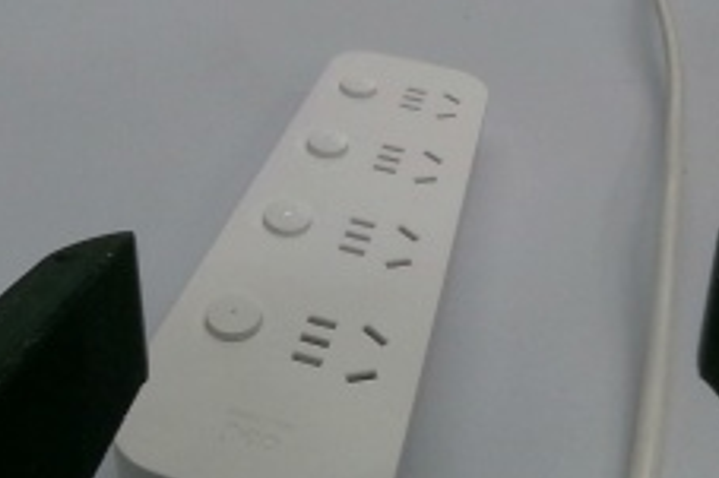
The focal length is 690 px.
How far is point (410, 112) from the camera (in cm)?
26.0
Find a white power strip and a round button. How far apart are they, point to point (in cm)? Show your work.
White power strip: pixel (267, 422), depth ≈ 15.8 cm
Round button: pixel (232, 318), depth ≈ 17.6 cm
Offset in the image plane ≈ 2.4 cm
Depth offset = 17.6 - 15.8 = 1.8 cm
Straight-line distance = √(offset in the image plane² + depth offset²) = √(2.4² + 1.8²) = 3.0 cm
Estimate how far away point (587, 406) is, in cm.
20.4
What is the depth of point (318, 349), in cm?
17.4
